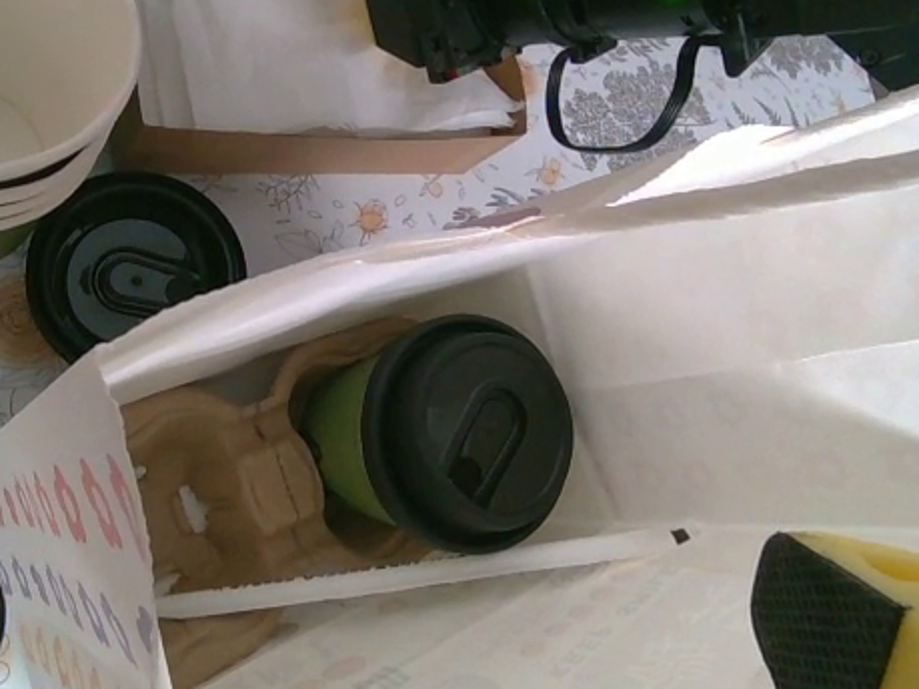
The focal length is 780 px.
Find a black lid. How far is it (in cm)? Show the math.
Pixel: (135, 245)
Edge pixels: (29, 295), (213, 206)
Span in the image = sqrt((213 - 29)^2 + (295 - 206)^2) = 204 px
Physical span ≈ 8.8 cm
Distance = focal length * physical span / span in the image = 780 * 8.8 / 204 = 33.6 cm
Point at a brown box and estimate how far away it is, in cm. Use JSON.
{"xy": [143, 147], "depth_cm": 33.6}
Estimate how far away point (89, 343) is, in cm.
32.7
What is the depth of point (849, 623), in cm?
7.7
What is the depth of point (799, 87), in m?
0.664
